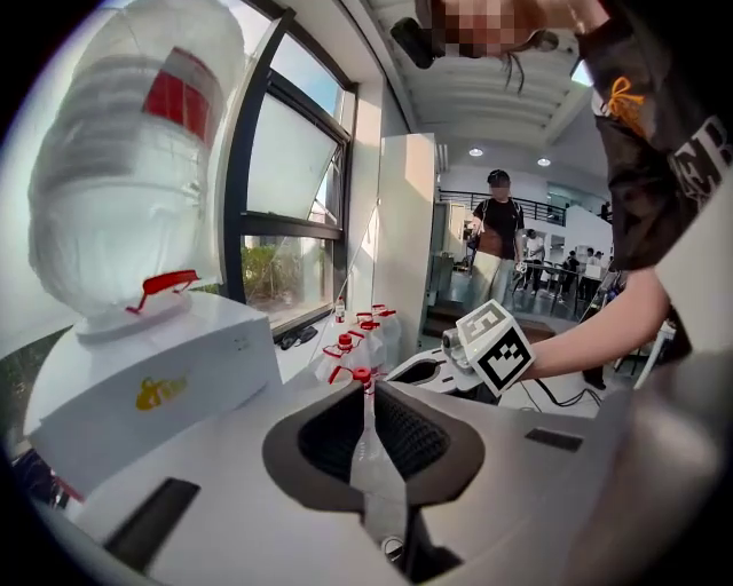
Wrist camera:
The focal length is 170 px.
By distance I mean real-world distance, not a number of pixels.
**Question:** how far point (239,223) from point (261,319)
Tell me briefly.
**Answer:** The distance is about 672 millimeters.

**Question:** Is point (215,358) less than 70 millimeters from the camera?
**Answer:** No

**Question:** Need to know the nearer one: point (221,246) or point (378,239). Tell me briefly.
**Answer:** Point (221,246) sits closer.

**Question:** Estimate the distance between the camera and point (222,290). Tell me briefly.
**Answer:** I'd say 628 millimeters.

